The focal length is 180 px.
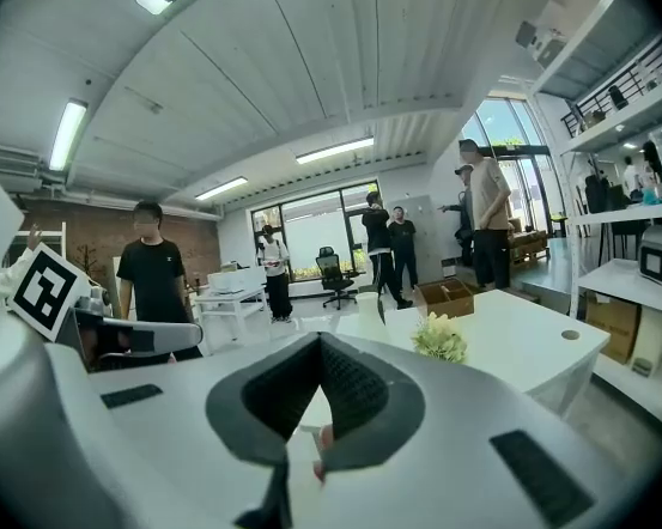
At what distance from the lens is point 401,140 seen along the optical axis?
282.6cm

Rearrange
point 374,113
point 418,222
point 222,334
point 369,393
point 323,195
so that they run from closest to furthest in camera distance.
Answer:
point 369,393 < point 374,113 < point 222,334 < point 418,222 < point 323,195

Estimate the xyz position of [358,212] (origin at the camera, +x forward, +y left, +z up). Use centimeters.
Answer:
(409.4, -65.3, 121.2)

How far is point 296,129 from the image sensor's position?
205.5 centimetres

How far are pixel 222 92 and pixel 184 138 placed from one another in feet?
3.023

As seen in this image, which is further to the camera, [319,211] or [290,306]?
[319,211]

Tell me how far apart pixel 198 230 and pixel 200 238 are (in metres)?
0.228

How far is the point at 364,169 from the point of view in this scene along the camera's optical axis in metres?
3.677

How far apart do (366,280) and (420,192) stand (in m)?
2.277

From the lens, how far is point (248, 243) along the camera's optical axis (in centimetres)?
436.0

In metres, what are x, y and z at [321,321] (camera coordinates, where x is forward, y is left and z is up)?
(2.764, 0.143, -0.885)

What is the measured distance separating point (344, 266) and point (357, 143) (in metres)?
2.724

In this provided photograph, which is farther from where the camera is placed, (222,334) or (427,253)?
(427,253)

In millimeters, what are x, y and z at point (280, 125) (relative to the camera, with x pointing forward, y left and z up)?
(1958, 663, 1864)

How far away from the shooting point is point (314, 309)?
11.049 ft

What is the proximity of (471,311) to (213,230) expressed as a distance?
5.528m

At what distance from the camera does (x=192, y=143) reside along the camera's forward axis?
1.744 metres

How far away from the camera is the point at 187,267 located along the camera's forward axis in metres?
3.569

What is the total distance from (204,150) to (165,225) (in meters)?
2.260

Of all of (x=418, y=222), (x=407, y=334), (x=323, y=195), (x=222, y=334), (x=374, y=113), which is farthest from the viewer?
(x=323, y=195)

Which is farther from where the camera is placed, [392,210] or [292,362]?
[392,210]

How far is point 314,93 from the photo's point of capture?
152.8 cm

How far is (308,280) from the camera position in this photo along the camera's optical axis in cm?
446.6
